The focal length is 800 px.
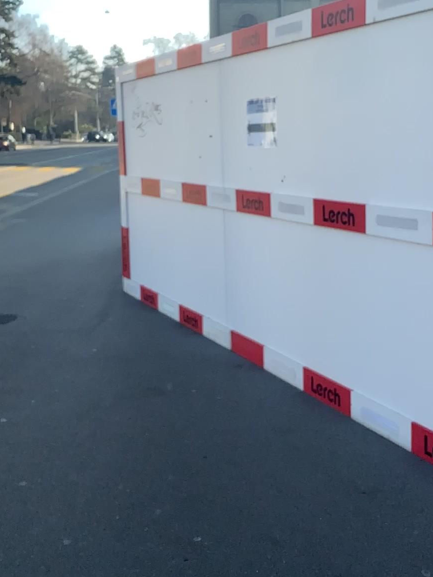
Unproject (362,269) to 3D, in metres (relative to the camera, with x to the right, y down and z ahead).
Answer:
(0.74, -0.10, 4.02)

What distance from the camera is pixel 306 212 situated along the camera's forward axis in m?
4.46

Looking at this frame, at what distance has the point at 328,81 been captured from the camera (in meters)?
4.11

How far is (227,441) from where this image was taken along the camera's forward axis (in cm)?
395

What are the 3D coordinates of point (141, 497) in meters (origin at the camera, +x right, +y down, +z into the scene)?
(-0.31, 0.86, 3.38)

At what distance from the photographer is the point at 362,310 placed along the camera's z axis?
405 cm

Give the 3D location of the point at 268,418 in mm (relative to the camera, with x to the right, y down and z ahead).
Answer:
(275, 678, 4228)

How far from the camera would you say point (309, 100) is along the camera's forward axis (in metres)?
4.30

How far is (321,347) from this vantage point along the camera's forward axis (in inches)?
175

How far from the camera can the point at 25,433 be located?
413 centimetres

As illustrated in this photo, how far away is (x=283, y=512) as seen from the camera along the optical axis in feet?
10.5

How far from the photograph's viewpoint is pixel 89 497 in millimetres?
3399
